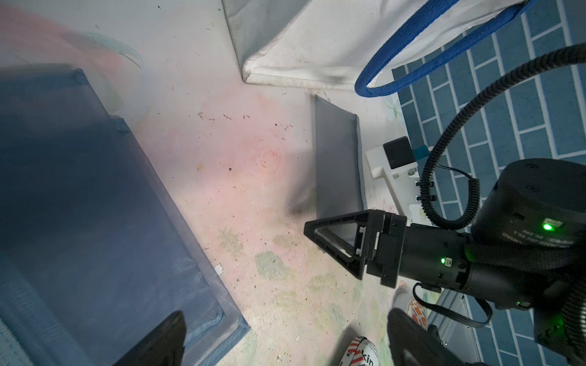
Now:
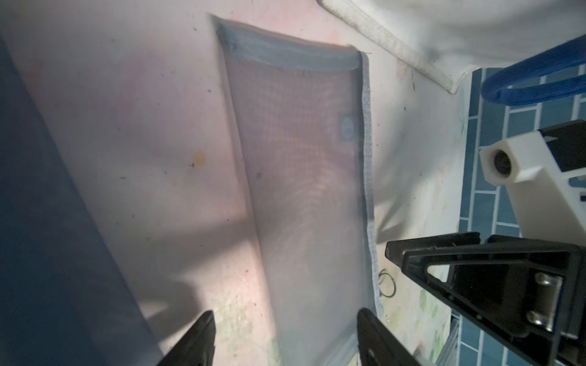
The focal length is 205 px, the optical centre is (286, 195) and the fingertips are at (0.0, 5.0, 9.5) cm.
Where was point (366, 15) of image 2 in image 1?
[275, 76]
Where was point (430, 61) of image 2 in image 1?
[337, 81]
